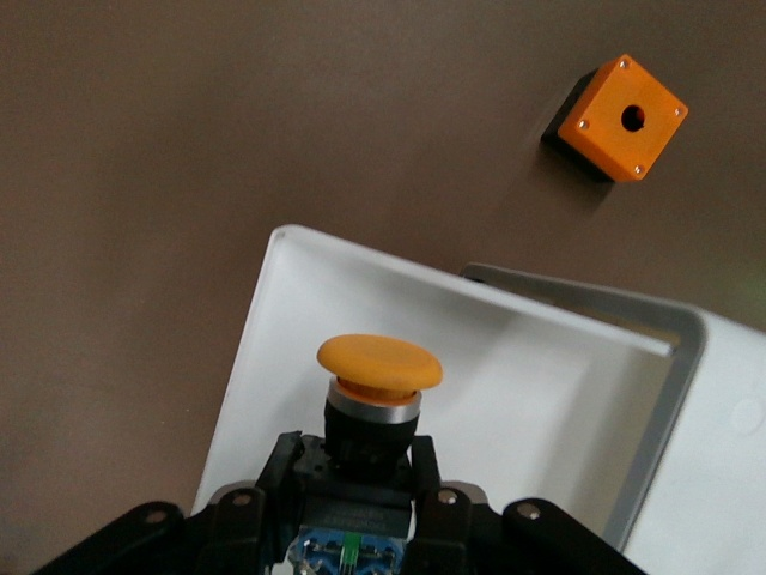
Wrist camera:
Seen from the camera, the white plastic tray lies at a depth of 235 millimeters.
